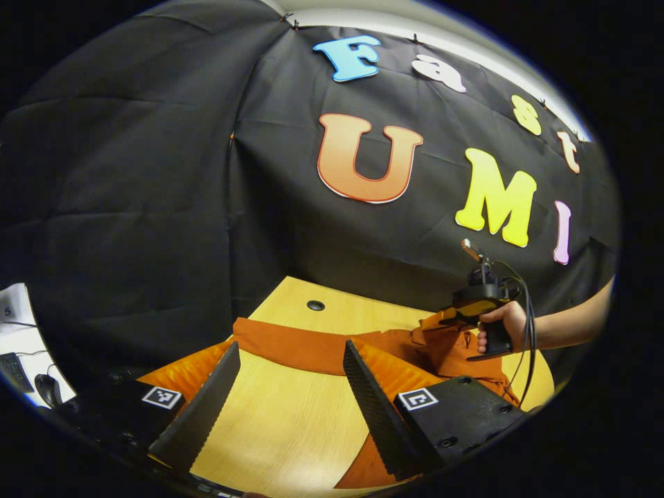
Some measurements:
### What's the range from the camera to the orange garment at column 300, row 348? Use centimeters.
About 40.5 centimeters.

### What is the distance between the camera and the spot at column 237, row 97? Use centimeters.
It's 51.2 centimeters away.

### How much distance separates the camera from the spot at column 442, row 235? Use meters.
It's about 0.629 meters away.

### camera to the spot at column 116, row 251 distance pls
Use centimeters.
The spot at column 116, row 251 sits about 36.8 centimeters away.

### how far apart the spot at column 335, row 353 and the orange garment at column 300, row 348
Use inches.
Around 2.9 inches, point to point.

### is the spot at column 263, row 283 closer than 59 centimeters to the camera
Nope

